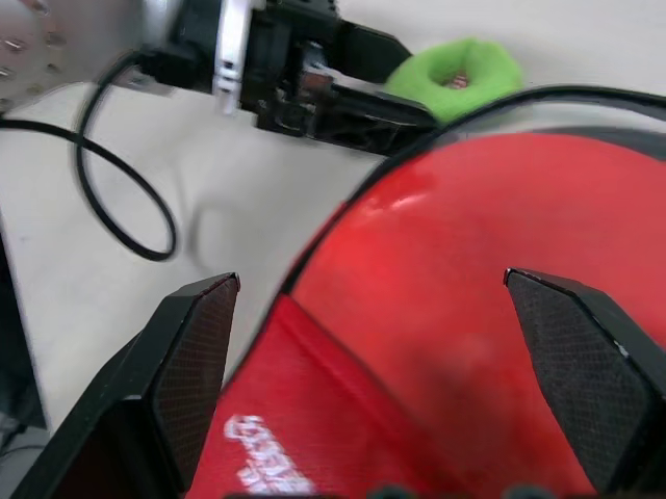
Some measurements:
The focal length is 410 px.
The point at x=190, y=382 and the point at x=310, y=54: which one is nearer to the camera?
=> The point at x=190, y=382 is nearer the lens.
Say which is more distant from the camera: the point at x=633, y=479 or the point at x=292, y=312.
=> The point at x=292, y=312 is the farther one.
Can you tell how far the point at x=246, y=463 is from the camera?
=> Somewhere near 12.9 centimeters.
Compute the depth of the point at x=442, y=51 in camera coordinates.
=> 23.6 centimeters.
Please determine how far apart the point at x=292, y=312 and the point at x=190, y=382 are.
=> Somewhere around 8.3 centimeters.
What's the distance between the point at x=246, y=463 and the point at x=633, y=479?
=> Close to 10.4 centimeters.
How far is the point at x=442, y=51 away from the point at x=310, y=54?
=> Looks like 9.2 centimeters.
